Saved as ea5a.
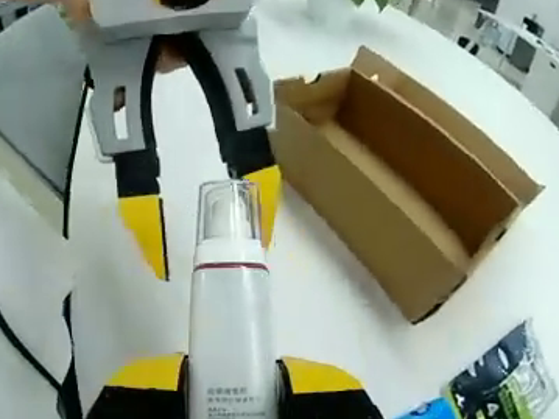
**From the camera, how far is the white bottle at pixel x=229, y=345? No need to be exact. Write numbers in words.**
Nine centimetres.

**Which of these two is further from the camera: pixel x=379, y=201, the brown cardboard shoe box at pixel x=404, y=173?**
The brown cardboard shoe box at pixel x=404, y=173.

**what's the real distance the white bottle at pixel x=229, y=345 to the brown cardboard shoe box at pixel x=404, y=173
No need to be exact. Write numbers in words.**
Thirty-eight centimetres.

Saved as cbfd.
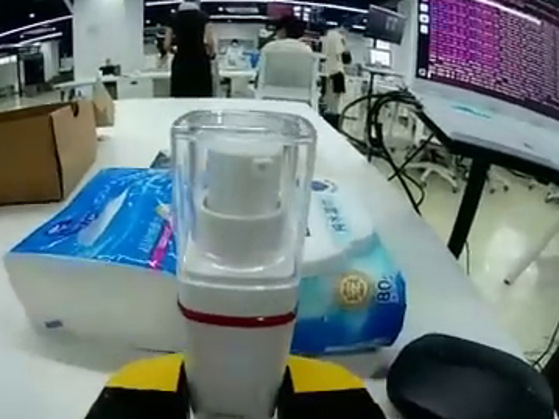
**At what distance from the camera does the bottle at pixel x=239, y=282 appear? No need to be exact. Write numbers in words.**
Seven centimetres.

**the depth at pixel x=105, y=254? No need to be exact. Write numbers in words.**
Thirteen centimetres.

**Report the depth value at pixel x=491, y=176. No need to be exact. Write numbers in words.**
Three hundred twenty-six centimetres.

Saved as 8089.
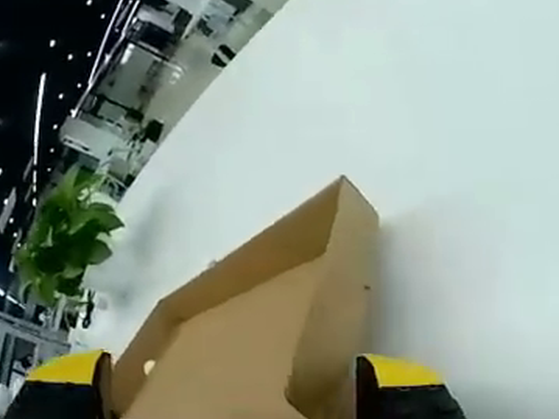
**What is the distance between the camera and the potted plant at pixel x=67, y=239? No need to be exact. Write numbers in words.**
Sixty-one centimetres.

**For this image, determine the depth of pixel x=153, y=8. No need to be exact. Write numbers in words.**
Four hundred forty-five centimetres.

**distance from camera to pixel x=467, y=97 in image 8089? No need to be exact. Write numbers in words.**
Twenty-one centimetres.

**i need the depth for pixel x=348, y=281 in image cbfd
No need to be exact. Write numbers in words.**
Fourteen centimetres.

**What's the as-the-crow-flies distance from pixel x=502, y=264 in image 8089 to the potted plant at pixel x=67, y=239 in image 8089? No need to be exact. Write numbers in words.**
Seventy-four centimetres.

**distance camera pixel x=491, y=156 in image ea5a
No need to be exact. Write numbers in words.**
Forty-three centimetres.

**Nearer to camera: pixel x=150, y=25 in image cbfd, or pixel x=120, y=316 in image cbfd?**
Pixel x=120, y=316 in image cbfd.

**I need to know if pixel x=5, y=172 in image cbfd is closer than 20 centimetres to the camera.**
No.

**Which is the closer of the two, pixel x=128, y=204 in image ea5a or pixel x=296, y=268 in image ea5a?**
Pixel x=128, y=204 in image ea5a.

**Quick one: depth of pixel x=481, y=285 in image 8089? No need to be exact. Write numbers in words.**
Seventeen centimetres.

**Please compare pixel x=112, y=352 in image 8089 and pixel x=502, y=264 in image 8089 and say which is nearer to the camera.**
Pixel x=502, y=264 in image 8089.

